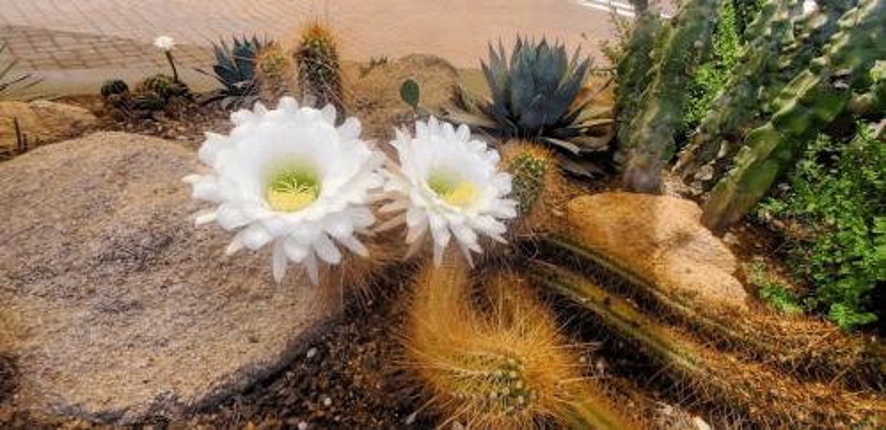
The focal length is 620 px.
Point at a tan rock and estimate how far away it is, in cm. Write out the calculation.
Pixel: (661, 242)
Opposite edges: (577, 198), (746, 294)
Span in the image = √((746 − 577)² + (294 − 198)²) = 194 px
Actual span ≈ 35.0 cm
Depth = focal length × actual span / span in the image = 620 × 35.0 / 194 = 111.9 cm
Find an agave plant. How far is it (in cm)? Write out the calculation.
Pixel: (537, 102)
Opposite edges: (457, 73), (608, 137)
Span in the image = √((608 − 457)² + (137 − 73)²) = 164 px
Actual span ≈ 35.4 cm
Depth = focal length × actual span / span in the image = 620 × 35.4 / 164 = 133.8 cm
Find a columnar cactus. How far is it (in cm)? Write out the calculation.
Pixel: (634, 77)
Opposite edges: (617, 162), (650, 11)
Span in the image = √((650 − 617)² + (162 − 11)²) = 155 px
Actual span ≈ 31.9 cm
Depth = focal length × actual span / span in the image = 620 × 31.9 / 155 = 127.6 cm
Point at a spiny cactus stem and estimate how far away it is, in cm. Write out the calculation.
Pixel: (656, 292)
Opposite edges: (549, 235), (769, 352)
Span in the image = √((769 − 549)² + (352 − 235)²) = 249 px
Actual span ≈ 40.0 cm
Depth = focal length × actual span / span in the image = 620 × 40.0 / 249 = 99.6 cm
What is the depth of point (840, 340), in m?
0.95
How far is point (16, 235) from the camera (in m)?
1.00
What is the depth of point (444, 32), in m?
1.90
